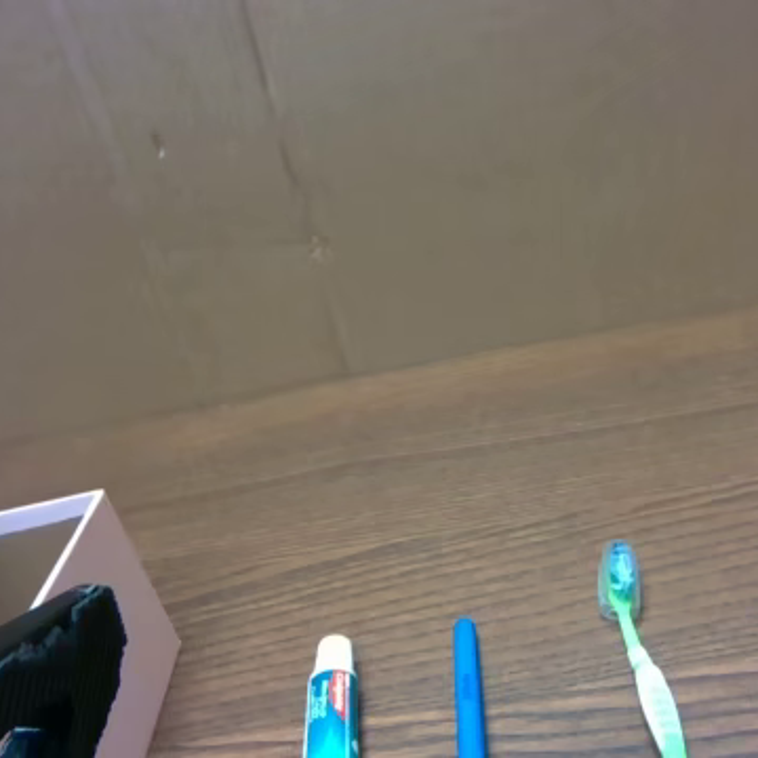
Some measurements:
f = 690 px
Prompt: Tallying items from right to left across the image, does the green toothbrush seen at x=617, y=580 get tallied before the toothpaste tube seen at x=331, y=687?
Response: Yes.

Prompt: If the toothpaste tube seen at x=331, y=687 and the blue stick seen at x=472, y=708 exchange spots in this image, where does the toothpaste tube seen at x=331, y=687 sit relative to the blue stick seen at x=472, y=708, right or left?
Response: Right.

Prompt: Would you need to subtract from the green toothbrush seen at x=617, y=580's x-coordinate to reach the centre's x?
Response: Yes.

